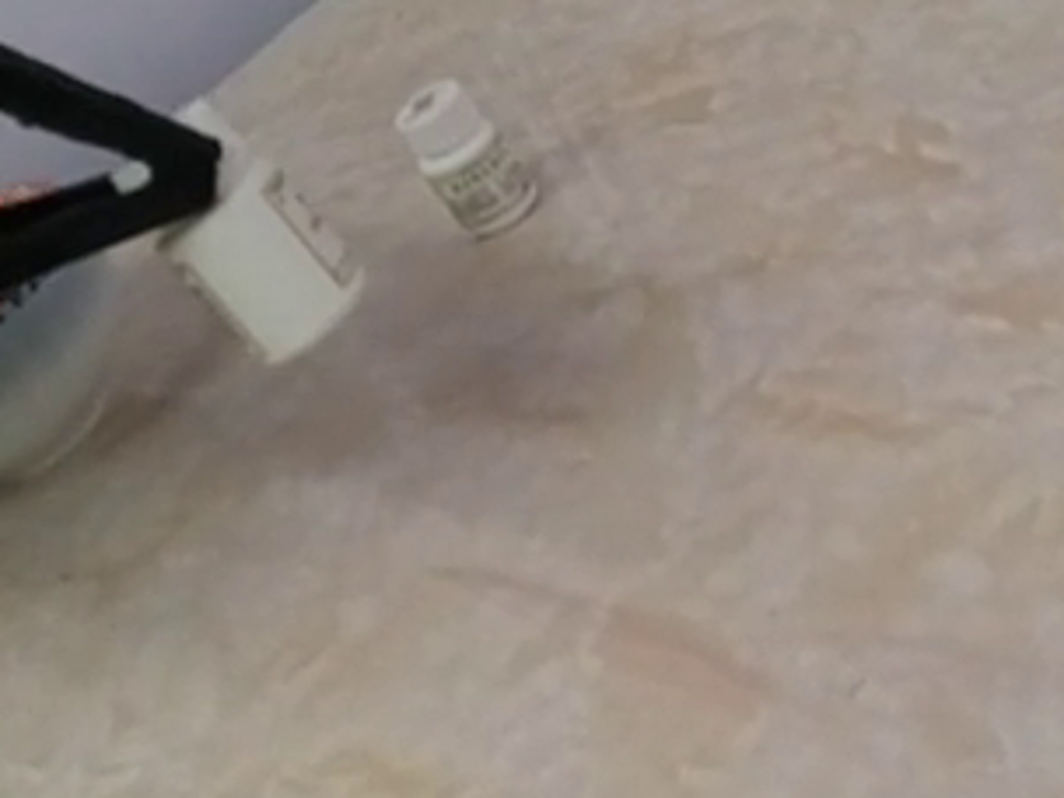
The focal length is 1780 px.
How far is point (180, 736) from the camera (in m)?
0.473
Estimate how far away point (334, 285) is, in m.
0.405
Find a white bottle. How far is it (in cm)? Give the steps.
Location: (477, 176)
Endpoints: (412, 98), (516, 221)
Span in the image = sqrt((516 - 412)^2 + (221 - 98)^2) = 161 px
Actual span ≈ 5.5 cm
Depth = focal length * actual span / span in the image = 1780 * 5.5 / 161 = 60.8 cm
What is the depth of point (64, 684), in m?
0.513
